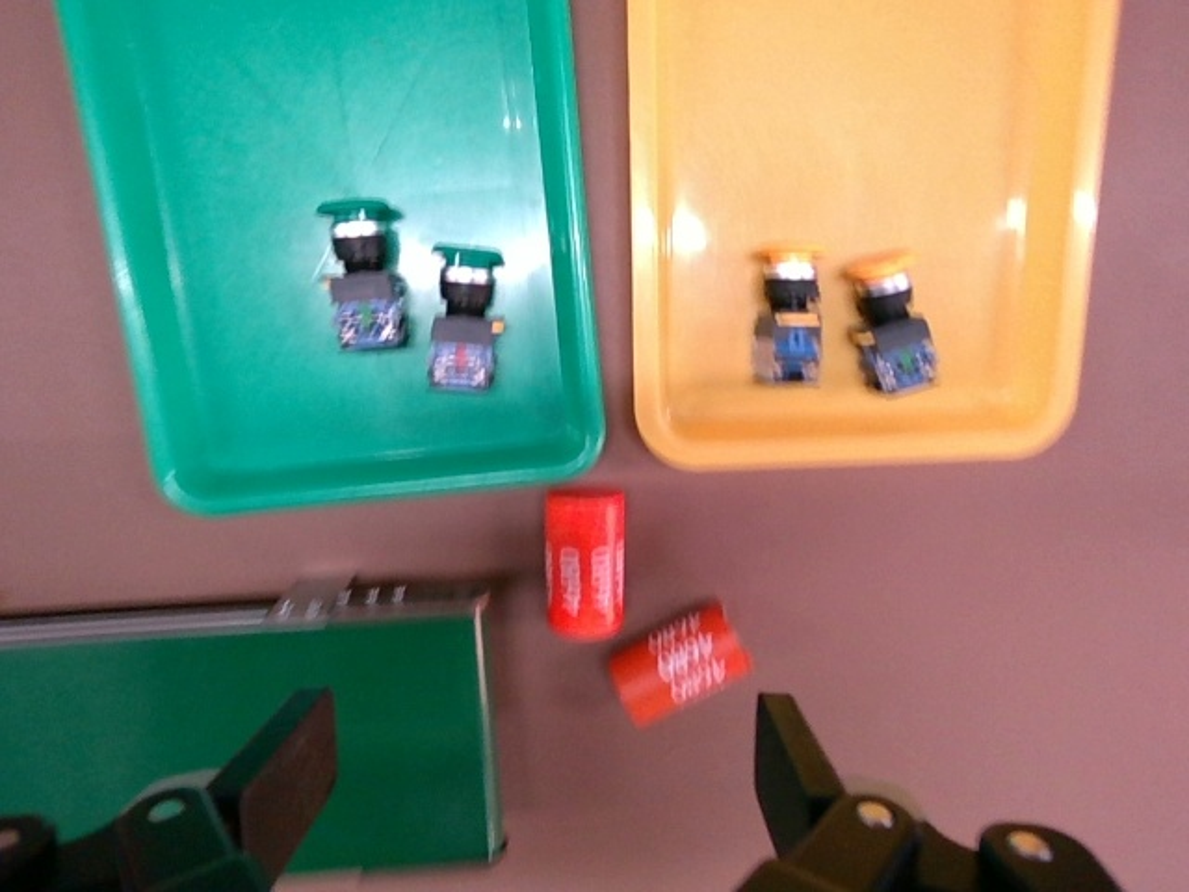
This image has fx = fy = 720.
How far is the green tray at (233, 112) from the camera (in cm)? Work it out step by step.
True span: about 25.1 cm
Opposite edges: (110, 259), (584, 218)
Span in the image = sqrt((584 - 110)^2 + (259 - 218)^2) = 476 px
Distance from the camera = focal length * true span / span in the image = 720 * 25.1 / 476 = 38.0 cm
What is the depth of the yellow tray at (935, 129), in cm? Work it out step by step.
True span: about 26.8 cm
Opposite edges: (634, 234), (1093, 234)
Span in the image = 1093 - 634 = 459 px
Distance from the camera = focal length * true span / span in the image = 720 * 26.8 / 459 = 42.0 cm
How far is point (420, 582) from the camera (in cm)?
44.5
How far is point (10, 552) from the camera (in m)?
0.421
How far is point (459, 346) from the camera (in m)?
0.401
